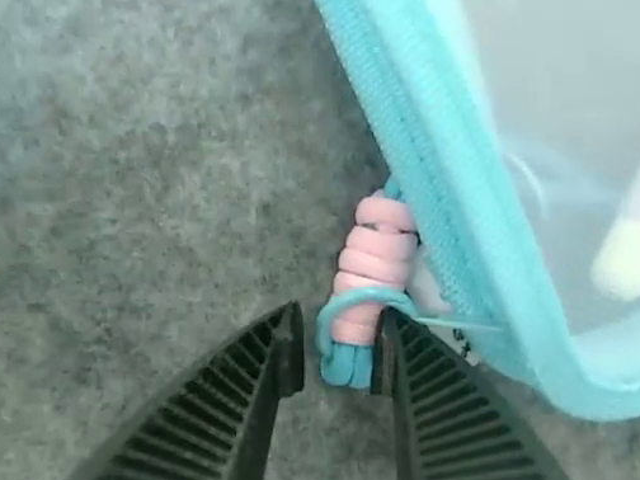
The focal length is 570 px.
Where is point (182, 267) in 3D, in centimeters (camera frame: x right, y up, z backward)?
(-3.1, -0.6, -12.9)

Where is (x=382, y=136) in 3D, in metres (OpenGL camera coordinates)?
(0.013, 0.021, -0.117)

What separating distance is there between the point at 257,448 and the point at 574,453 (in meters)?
0.078

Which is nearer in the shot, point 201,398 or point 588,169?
point 201,398

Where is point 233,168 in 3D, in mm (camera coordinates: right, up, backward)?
(-19, 16, -128)

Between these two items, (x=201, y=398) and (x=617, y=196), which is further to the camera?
(x=617, y=196)

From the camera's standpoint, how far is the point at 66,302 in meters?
0.130

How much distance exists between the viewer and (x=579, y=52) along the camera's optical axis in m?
0.126

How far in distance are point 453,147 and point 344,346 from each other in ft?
0.162

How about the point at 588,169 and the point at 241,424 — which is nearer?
the point at 241,424

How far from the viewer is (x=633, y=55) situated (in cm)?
12.6

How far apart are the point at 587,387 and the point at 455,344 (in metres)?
0.028

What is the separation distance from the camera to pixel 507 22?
12.5 cm

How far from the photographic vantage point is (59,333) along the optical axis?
0.427 ft

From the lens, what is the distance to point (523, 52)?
126 millimetres

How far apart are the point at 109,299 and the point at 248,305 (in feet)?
0.099

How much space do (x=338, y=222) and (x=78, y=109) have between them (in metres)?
0.061

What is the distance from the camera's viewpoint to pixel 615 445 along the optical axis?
0.433 feet

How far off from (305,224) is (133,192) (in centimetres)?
3.8

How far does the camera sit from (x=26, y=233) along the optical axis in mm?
129

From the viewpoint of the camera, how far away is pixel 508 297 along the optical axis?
108mm
